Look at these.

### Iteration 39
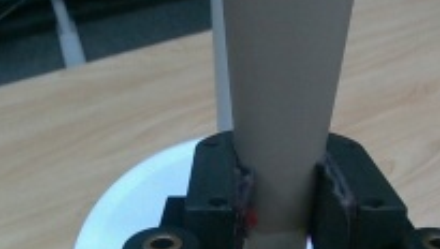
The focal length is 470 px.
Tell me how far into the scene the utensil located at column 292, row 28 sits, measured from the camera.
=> roughly 7.1cm
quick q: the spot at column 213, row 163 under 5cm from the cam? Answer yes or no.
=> no
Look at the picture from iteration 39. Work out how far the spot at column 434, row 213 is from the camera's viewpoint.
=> roughly 30.9cm
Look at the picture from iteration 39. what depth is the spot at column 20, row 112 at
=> roughly 41.9cm

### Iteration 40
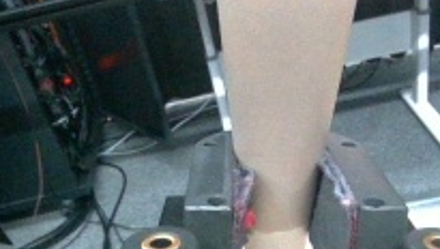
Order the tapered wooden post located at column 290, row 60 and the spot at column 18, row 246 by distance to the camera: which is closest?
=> the tapered wooden post located at column 290, row 60
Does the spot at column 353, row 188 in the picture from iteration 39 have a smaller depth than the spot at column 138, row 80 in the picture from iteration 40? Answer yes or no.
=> yes
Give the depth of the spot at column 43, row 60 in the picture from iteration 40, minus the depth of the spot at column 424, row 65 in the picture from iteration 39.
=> 136.4cm
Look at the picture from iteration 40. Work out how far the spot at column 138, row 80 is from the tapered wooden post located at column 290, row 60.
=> roughly 167.9cm
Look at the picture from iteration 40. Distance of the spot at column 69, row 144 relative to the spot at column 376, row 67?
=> roughly 142.3cm
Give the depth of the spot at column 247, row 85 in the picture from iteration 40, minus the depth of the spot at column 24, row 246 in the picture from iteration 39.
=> -23.2cm
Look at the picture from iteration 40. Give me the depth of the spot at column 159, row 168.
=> roughly 175.9cm
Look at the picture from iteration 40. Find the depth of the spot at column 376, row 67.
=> roughly 218.8cm
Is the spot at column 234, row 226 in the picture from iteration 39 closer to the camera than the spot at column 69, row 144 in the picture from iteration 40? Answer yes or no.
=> yes
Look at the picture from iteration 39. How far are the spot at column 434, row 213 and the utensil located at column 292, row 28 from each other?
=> roughly 28.4cm
